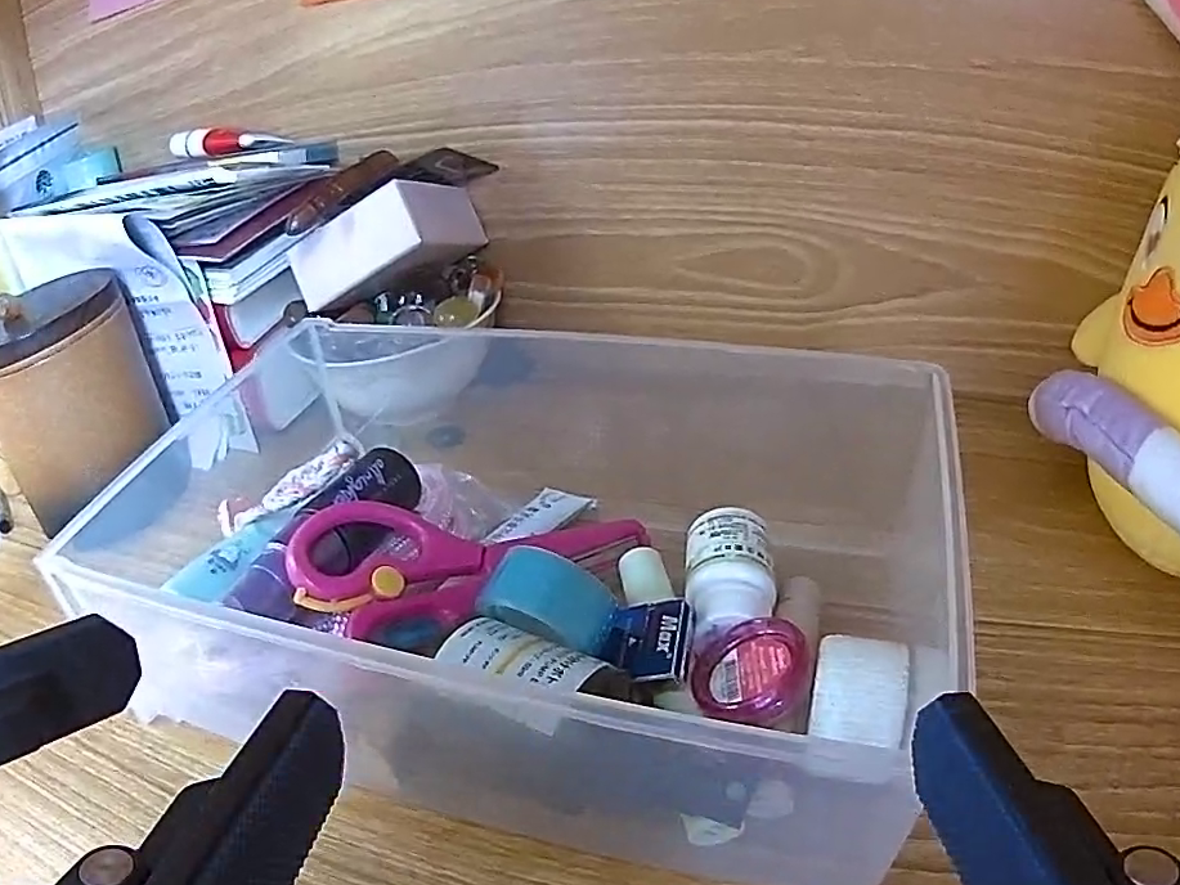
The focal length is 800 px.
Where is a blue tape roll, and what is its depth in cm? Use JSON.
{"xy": [534, 591], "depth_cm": 22.1}
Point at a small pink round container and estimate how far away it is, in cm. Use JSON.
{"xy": [749, 677], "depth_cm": 21.6}
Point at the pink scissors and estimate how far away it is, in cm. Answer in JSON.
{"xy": [377, 602], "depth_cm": 21.9}
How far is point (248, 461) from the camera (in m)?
0.289
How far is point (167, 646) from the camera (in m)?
0.201
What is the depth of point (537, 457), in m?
0.322
